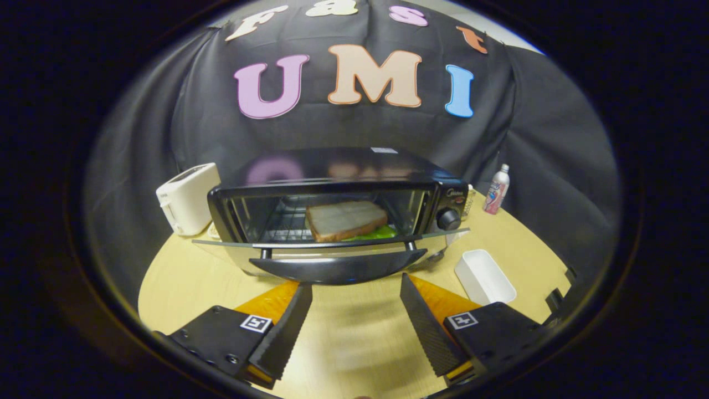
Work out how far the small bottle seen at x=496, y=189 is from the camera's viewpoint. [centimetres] around 43 centimetres
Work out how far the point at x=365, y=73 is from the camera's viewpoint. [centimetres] around 45 centimetres
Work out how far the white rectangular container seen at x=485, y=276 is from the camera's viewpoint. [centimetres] around 23 centimetres
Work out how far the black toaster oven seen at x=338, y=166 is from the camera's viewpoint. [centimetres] around 21 centimetres
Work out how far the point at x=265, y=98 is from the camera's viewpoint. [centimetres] around 46 centimetres
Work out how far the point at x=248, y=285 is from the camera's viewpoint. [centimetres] around 22 centimetres
